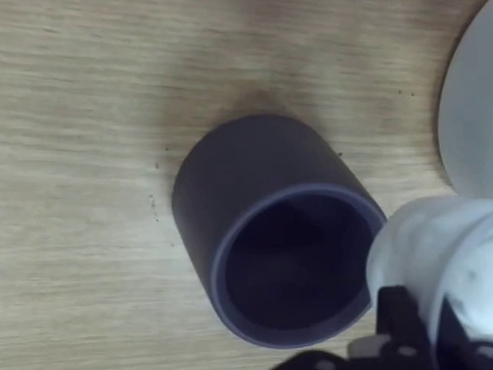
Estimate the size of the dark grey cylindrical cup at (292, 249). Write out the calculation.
Actual size ≈ 11.6 cm
Endpoints: (229, 122), (335, 334)
Size in the image = sqrt((335 - 229)^2 + (334 - 122)^2) = 237 px
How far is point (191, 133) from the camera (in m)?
0.293
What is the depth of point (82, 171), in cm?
28.4
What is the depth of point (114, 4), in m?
0.252
